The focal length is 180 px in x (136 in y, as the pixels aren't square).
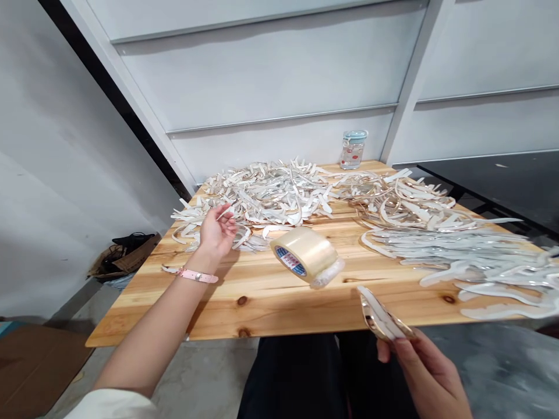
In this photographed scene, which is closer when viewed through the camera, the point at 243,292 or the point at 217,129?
the point at 243,292

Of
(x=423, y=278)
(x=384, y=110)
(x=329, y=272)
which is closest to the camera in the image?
(x=329, y=272)

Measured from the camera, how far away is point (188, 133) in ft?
2.350

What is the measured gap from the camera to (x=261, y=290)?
0.318 meters

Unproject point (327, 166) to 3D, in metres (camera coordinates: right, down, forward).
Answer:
(0.214, -0.255, 0.831)

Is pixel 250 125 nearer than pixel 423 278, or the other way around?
pixel 423 278

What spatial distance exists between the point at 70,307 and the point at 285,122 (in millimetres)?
1809

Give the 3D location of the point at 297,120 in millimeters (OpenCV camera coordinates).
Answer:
(68, -465, 719)

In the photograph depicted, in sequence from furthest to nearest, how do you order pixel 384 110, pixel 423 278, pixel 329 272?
pixel 384 110 > pixel 423 278 > pixel 329 272

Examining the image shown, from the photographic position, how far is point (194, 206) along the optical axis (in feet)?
1.943

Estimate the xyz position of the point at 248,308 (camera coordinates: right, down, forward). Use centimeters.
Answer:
(-5.0, 21.4, 29.5)

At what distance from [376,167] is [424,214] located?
0.489 meters

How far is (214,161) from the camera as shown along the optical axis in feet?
2.639

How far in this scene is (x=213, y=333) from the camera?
0.878 ft

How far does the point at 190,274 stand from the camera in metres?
0.273

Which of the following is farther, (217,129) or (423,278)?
(217,129)

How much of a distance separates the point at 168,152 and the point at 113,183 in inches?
27.59

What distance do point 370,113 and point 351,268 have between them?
756mm

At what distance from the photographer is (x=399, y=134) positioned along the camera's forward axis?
2.315 feet

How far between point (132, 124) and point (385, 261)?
1616 mm

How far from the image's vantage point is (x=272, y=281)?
1.094 feet

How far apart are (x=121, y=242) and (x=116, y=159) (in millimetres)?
714

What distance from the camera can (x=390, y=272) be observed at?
1.082ft
